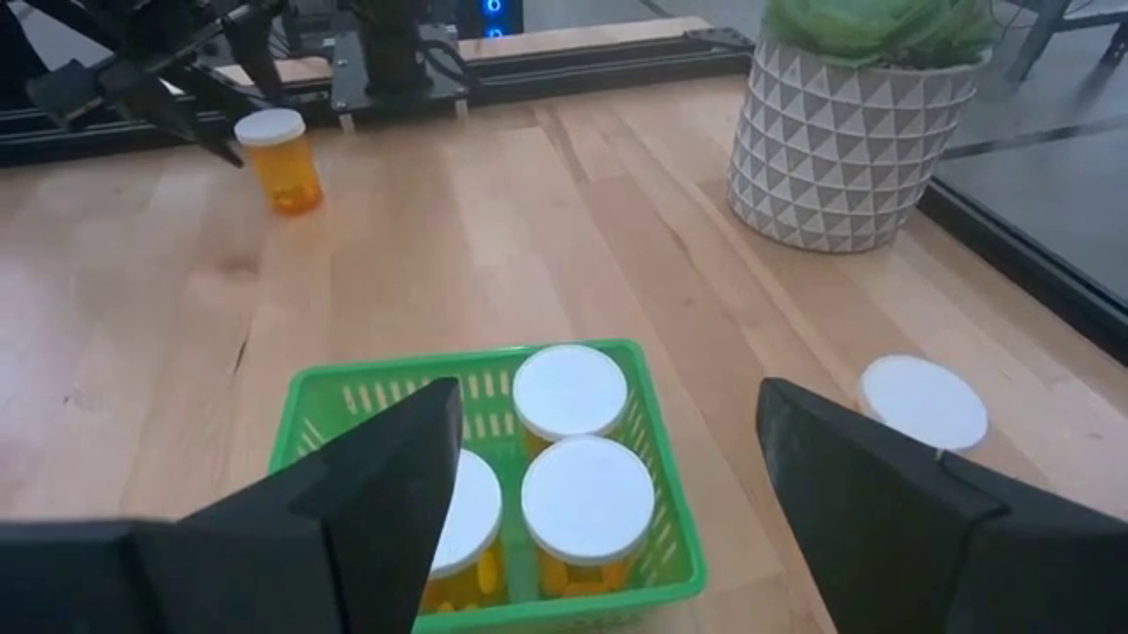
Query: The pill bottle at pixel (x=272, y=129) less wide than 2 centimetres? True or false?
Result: False.
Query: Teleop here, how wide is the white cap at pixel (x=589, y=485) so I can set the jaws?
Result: Probably around 4.4 centimetres.
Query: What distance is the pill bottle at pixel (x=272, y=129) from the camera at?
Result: I'd say 39.7 centimetres.
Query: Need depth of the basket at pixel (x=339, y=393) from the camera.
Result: Maybe 25.0 centimetres.
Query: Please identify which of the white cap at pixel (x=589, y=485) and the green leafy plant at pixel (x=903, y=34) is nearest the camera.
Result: The white cap is closer to the camera.
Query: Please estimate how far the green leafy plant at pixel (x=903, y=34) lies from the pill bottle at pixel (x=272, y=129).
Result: They're about 39.6 centimetres apart.
